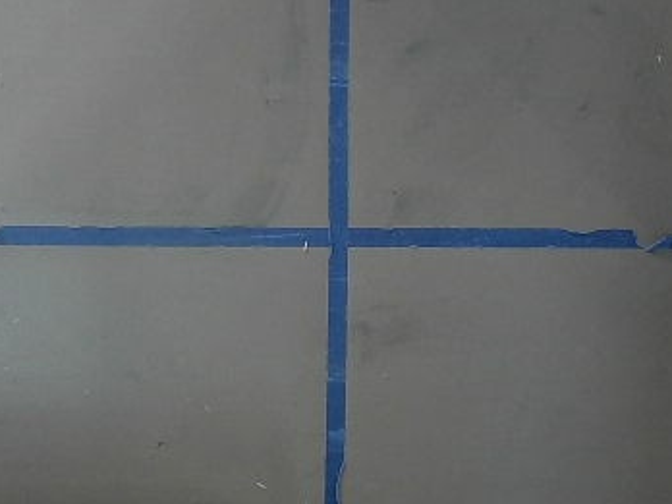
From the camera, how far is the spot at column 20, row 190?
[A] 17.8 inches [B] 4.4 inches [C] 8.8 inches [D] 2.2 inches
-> A
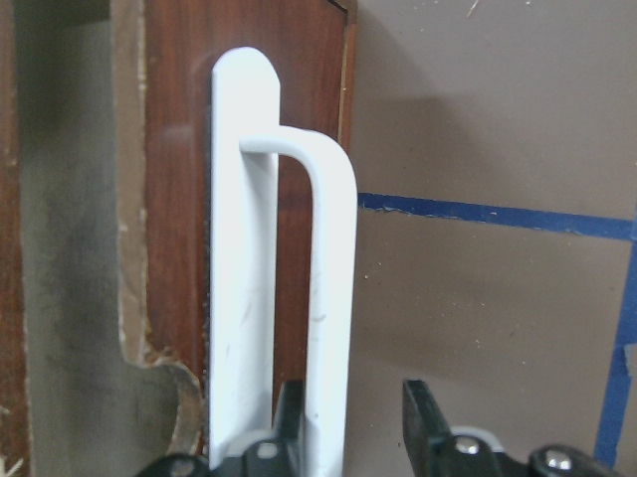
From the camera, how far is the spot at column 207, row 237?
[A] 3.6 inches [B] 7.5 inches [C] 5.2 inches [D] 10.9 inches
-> C
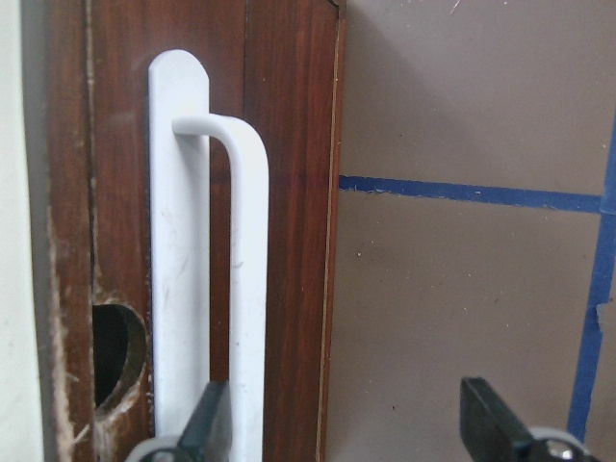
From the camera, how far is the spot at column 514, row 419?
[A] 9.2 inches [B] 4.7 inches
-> B
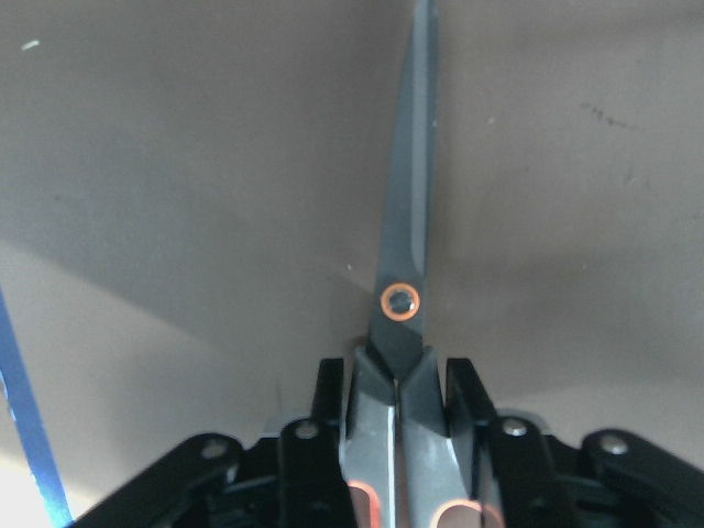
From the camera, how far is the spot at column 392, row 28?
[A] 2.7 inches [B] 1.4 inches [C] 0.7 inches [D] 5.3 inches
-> D
